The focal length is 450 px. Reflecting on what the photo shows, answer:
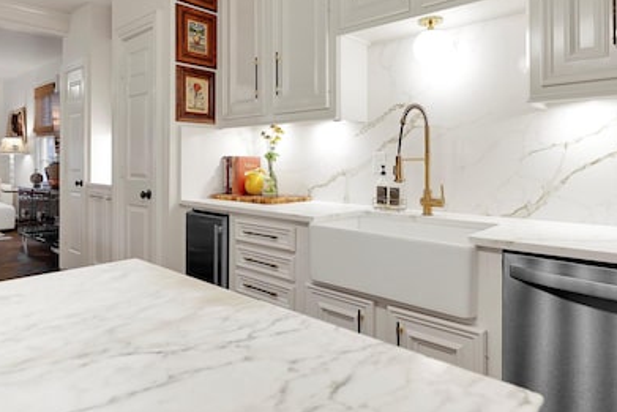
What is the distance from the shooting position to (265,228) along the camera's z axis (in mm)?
2356

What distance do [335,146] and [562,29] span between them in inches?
55.0

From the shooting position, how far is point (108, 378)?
57cm

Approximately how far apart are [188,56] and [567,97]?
2.22 metres

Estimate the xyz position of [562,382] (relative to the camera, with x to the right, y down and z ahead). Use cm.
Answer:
(77, 53, 145)

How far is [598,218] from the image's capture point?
1901mm

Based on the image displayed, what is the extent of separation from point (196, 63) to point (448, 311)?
2.24 metres

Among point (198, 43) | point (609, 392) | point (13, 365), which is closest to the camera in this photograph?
point (13, 365)

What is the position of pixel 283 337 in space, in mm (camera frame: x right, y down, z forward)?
(-40, 198, 711)

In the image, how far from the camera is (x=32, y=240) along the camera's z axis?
629cm

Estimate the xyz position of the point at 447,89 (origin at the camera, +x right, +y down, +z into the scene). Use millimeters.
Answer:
(703, -600, 2300)

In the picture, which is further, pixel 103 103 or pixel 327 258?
pixel 103 103

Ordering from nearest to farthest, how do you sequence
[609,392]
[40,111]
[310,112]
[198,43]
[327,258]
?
[609,392] < [327,258] < [310,112] < [198,43] < [40,111]

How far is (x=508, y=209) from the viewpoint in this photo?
2131 mm

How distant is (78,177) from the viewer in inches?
176

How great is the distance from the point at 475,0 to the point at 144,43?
7.19ft

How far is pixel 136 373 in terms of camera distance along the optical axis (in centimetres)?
58

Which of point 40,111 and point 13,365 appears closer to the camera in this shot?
point 13,365

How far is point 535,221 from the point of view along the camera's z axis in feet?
6.64

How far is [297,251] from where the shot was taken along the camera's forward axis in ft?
7.27

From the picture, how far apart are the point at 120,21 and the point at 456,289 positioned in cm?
298

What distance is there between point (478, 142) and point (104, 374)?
202 cm

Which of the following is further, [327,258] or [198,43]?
[198,43]
